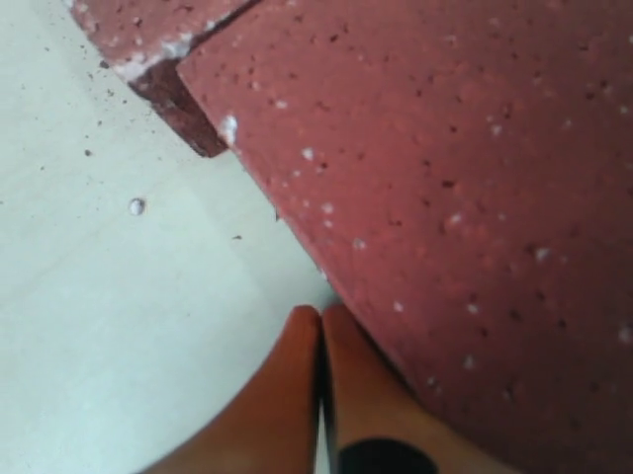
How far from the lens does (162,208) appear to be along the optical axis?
0.15 m

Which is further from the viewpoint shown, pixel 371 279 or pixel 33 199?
pixel 33 199

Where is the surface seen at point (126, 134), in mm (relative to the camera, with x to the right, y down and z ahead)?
(-60, -26, 156)

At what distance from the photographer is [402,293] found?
0.08 metres

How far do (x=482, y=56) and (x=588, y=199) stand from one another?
3.1 centimetres

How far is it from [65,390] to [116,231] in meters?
0.05

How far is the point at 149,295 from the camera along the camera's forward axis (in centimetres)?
14.1

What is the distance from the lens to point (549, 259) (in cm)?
8.2

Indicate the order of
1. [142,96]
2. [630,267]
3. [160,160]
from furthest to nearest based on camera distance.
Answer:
[160,160] > [142,96] > [630,267]

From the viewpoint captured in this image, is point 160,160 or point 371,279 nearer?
point 371,279

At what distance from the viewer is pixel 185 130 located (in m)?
0.13

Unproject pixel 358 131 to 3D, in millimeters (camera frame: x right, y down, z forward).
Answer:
(8, -15, 90)

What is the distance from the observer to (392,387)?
0.08 m

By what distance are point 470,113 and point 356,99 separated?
2.1 cm

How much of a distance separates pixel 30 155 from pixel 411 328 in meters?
0.14

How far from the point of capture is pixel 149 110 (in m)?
0.16

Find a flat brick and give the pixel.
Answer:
(475, 197)

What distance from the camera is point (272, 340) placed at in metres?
0.14
